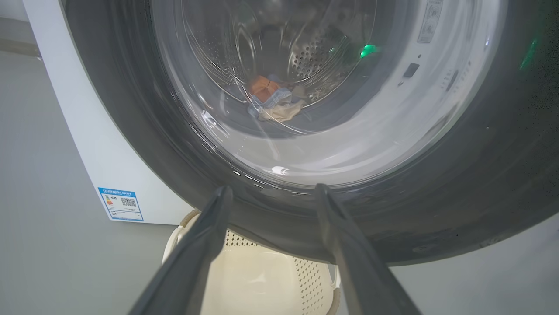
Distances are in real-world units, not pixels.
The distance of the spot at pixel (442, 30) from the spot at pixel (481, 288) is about 692 millimetres.
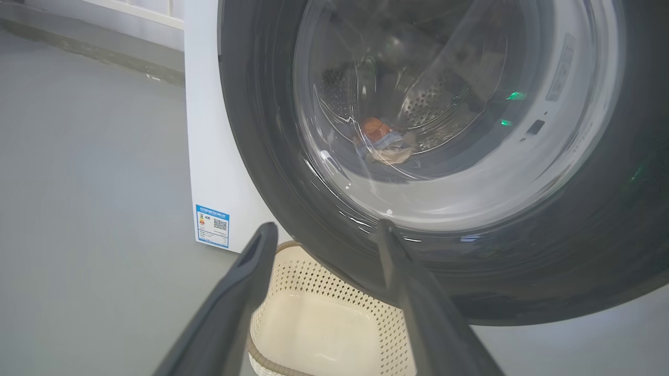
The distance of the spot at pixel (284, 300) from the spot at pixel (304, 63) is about 435 millimetres.
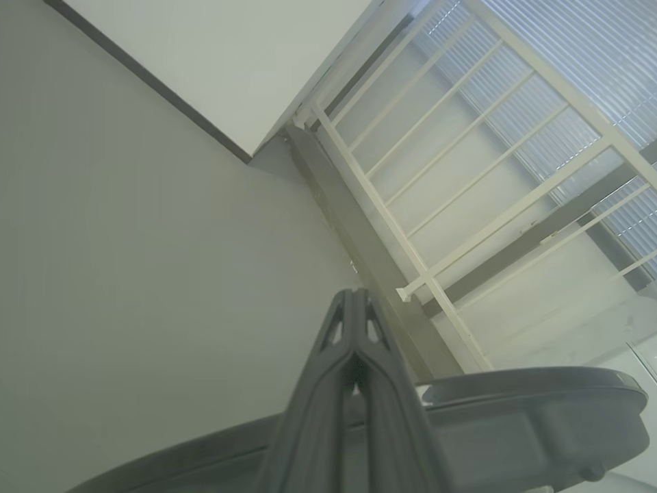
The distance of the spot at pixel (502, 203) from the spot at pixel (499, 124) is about 269 millimetres.
